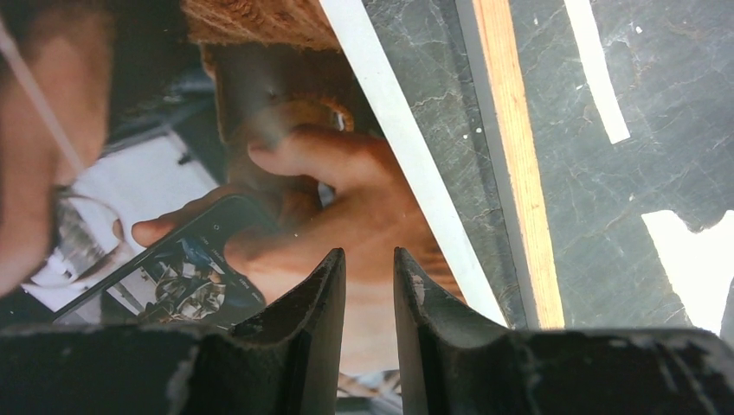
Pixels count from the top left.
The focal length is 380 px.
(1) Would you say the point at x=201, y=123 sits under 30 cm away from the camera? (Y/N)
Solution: Y
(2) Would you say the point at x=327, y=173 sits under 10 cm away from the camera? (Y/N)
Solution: N
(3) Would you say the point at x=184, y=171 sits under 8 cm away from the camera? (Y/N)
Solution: N
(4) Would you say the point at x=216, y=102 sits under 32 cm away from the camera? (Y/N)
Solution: Y
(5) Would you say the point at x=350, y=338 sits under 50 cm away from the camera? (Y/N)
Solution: Y
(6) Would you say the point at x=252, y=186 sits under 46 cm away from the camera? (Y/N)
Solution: Y
